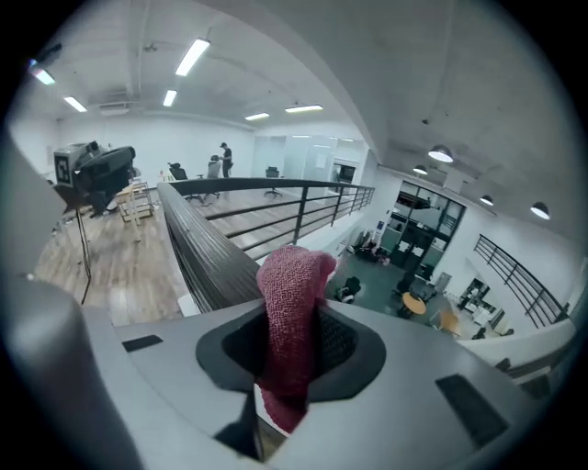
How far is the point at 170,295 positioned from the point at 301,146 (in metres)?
5.734

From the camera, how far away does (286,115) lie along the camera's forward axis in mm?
4785

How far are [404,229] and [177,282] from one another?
28.708 feet

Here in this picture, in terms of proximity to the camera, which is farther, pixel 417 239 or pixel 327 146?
pixel 417 239

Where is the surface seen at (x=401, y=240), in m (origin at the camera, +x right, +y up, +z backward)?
(5.925, -0.450, -6.424)

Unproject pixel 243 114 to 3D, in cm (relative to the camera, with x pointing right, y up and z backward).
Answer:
(-229.8, 540.0, -502.4)

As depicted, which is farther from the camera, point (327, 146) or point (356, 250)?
point (356, 250)

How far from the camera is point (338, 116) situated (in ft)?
12.404

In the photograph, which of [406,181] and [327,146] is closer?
[327,146]

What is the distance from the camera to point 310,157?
15.864 ft

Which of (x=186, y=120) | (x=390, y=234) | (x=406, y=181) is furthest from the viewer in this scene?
(x=390, y=234)

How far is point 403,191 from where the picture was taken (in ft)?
19.074

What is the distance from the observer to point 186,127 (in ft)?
12.456

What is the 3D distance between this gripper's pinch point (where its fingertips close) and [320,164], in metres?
5.310

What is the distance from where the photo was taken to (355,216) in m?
3.947

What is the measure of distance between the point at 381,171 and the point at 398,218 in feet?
8.664

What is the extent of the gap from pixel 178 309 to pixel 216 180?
1138mm

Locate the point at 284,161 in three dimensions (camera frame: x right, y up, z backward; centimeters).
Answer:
(-37.5, 301.7, -553.0)

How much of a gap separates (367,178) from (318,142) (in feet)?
7.425

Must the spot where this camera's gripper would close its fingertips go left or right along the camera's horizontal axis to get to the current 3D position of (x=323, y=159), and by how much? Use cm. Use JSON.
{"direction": "right", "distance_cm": 109.9}

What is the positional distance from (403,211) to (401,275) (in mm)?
3408

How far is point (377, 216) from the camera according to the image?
6.748 meters

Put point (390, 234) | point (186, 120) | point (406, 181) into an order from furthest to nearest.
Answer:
point (390, 234), point (406, 181), point (186, 120)

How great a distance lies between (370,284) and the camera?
5.412 m

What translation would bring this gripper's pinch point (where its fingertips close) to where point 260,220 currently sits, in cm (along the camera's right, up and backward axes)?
(-67.6, 28.4, -274.2)

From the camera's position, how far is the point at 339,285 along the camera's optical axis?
513.4 cm

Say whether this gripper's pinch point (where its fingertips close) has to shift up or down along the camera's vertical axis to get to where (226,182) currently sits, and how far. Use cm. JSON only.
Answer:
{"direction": "up", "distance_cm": 35.7}
